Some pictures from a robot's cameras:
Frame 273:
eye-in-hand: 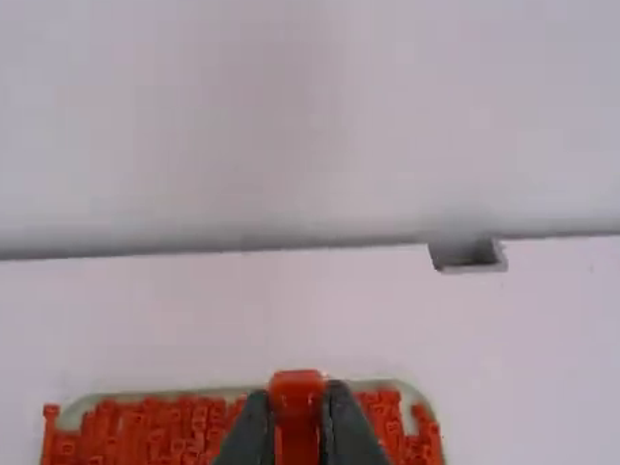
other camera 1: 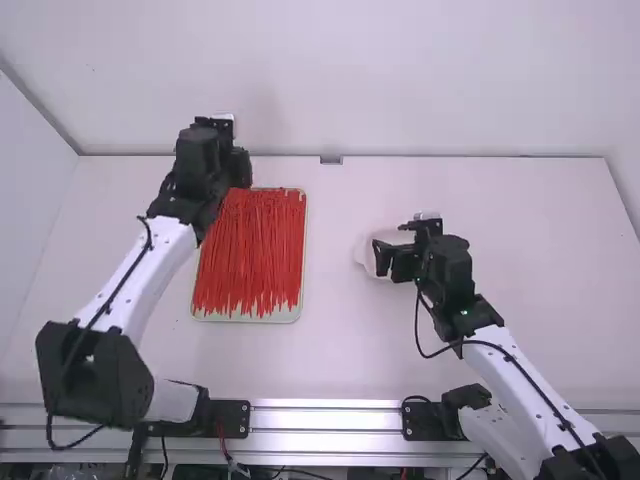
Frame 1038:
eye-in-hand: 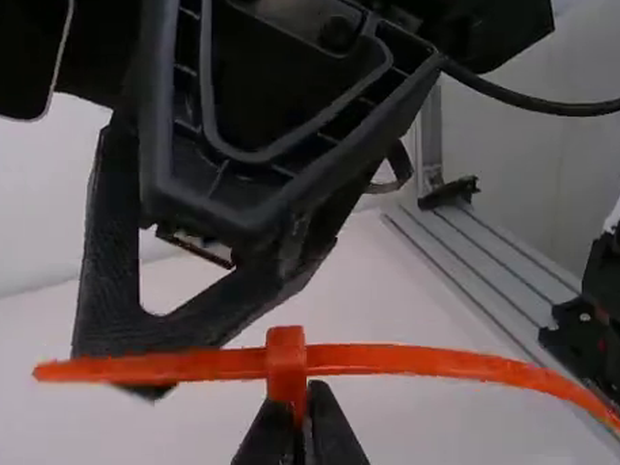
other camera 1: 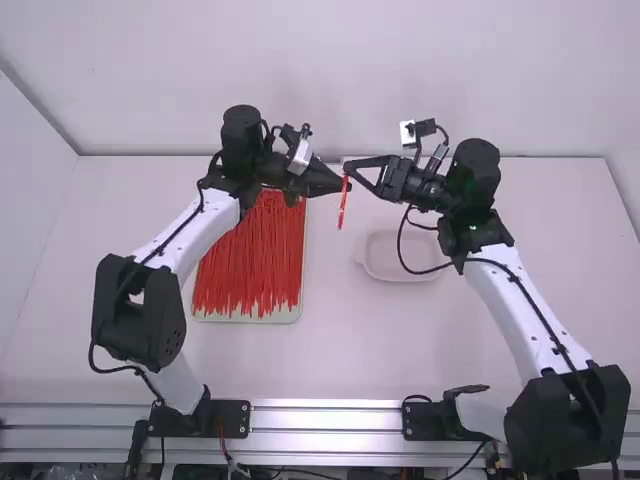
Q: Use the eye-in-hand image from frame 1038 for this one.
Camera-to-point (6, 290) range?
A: 87.1 centimeters
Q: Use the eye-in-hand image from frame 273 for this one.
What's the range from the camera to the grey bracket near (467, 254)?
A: 49.1 centimeters
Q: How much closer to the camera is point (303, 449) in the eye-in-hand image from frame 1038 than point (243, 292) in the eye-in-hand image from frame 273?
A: 35.2 centimeters
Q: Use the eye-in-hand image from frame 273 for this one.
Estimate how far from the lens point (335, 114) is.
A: 36.7 centimeters
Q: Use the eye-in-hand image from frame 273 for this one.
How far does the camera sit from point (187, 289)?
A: 42.7 centimeters
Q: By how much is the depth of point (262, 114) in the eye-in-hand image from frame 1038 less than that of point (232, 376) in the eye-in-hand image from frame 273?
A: 26.1 centimeters
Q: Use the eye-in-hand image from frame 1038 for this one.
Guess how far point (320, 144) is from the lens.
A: 9.2 centimeters
